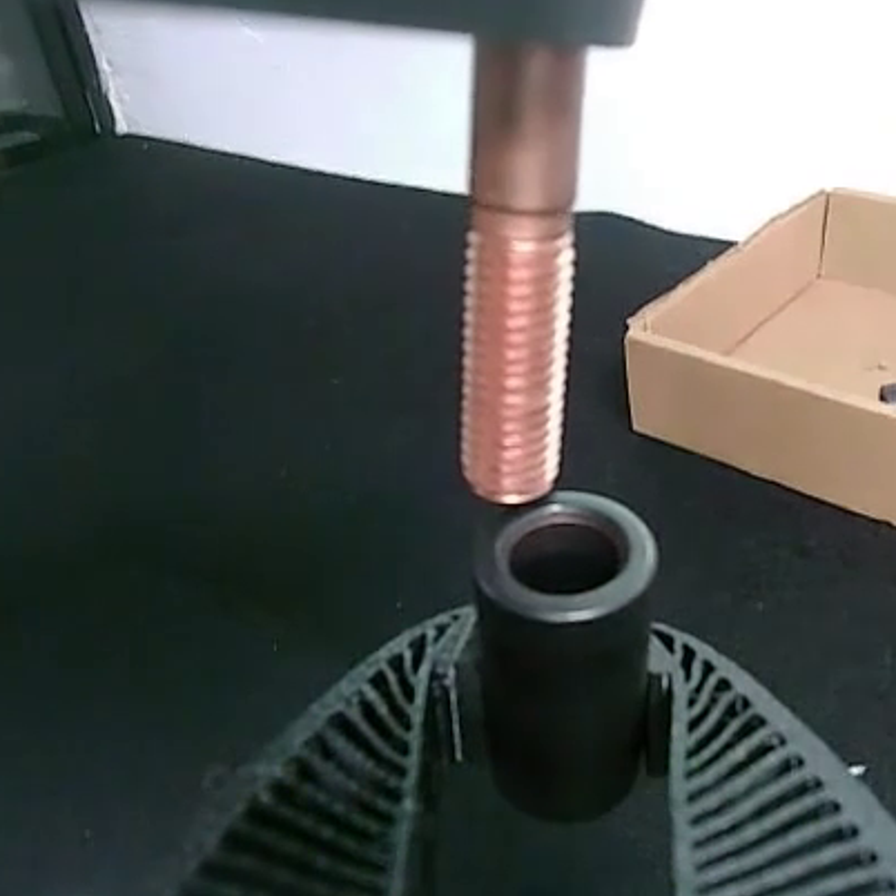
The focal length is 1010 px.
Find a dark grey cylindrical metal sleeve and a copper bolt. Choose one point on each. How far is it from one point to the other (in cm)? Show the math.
Dark grey cylindrical metal sleeve: at (565, 569), depth ≈ 11.7 cm
Copper bolt: at (515, 290), depth ≈ 8.1 cm
Offset in the image plane ≈ 2.6 cm
Depth offset = 11.7 − 8.1 = 3.6 cm
Distance = √(offset in the image plane² + depth offset²) = √(2.6² + 3.6²) = 4.4 cm
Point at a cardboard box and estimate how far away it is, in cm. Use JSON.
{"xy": [807, 302], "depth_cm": 43.5}
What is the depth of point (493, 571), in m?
0.105
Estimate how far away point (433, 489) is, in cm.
34.4
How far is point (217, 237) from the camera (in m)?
0.545
